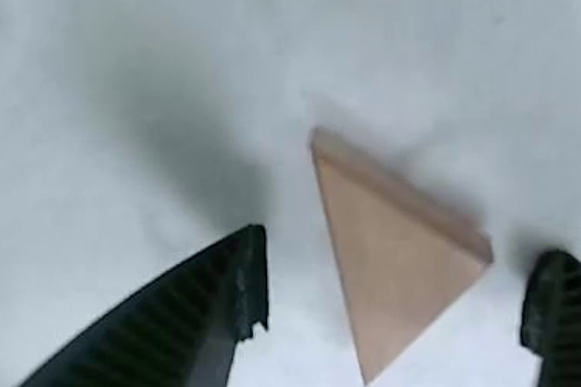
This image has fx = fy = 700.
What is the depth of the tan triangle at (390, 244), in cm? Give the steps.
Real span ≈ 2.6 cm
Endpoints: (335, 257), (479, 225)
Span in the image = √((479 - 335)² + (257 - 225)²) = 148 px
Depth = focal length · real span / span in the image = 700 · 2.6 / 148 = 12.3 cm
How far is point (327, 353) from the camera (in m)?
0.141
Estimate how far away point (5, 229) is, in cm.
13.4
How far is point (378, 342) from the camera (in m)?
0.132
